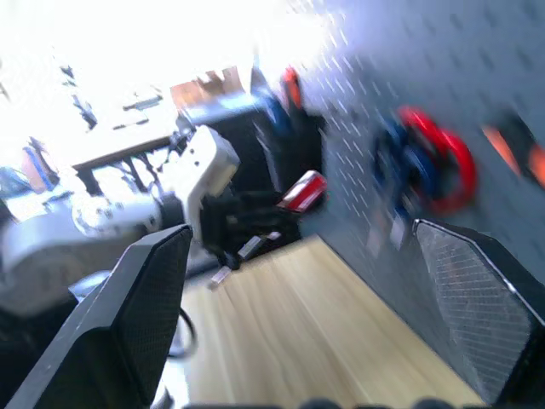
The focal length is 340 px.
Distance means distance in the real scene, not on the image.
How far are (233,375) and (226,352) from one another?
40 mm

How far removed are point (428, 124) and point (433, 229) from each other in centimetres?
20.8

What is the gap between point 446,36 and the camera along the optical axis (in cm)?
23.8

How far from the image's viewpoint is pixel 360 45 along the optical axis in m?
0.332

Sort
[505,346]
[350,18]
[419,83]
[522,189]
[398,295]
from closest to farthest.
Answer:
[505,346]
[522,189]
[419,83]
[350,18]
[398,295]

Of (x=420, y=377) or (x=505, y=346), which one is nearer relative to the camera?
(x=505, y=346)

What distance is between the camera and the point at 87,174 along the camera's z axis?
1.128 metres

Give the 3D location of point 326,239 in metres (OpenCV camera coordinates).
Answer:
(0.105, 0.062, 0.621)

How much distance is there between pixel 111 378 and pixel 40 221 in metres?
0.249

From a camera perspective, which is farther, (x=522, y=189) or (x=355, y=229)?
(x=355, y=229)

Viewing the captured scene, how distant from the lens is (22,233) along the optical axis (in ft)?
0.836

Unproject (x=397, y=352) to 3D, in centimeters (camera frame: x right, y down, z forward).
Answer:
(15.1, 17.3, 39.5)

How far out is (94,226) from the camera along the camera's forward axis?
0.877 feet

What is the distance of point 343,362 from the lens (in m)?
0.400

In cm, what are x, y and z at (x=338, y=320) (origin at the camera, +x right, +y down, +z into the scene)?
(9.3, 15.7, 45.7)

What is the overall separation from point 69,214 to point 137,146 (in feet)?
3.119

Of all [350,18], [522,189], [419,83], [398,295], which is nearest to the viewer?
[522,189]

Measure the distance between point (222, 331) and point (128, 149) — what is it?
86.4 cm

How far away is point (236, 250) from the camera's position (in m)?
0.333

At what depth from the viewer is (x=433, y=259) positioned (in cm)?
9.8

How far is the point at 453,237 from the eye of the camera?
3.36 inches

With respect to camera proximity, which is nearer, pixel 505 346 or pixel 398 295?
pixel 505 346

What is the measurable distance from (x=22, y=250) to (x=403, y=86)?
337 mm
